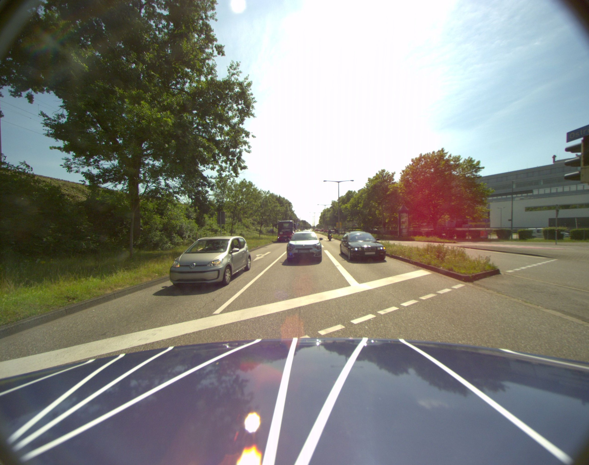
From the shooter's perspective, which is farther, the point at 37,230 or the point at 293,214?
the point at 293,214

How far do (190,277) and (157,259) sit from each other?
7.91 meters

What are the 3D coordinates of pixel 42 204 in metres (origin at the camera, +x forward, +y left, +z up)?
(10.63, 13.00, 1.55)

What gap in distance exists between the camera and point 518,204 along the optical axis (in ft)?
232

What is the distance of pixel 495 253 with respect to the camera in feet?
44.0

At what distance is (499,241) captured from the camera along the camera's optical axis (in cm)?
2363

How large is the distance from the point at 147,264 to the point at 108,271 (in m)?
1.33

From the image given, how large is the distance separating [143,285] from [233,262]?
291 cm

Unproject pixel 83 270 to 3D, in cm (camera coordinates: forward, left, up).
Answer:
(795, 816, -137)

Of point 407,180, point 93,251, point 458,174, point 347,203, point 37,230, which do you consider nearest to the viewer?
point 37,230

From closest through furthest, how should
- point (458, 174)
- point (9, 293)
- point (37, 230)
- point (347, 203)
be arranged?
point (9, 293) < point (37, 230) < point (458, 174) < point (347, 203)

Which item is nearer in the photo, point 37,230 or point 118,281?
point 118,281

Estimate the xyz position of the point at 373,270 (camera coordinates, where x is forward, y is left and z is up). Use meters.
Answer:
(8.18, -3.08, -1.43)

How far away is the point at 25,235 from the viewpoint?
7.88 meters

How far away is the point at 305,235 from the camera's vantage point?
471 inches

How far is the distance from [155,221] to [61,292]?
49.7 feet

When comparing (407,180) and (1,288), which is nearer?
(1,288)

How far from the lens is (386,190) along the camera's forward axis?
1495 inches

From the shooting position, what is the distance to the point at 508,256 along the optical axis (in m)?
12.2

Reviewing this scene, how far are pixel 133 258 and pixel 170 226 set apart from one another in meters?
7.34

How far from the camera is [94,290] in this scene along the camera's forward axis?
5.50 m

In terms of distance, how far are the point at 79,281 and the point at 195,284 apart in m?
3.80

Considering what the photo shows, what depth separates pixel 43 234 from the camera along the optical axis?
329 inches
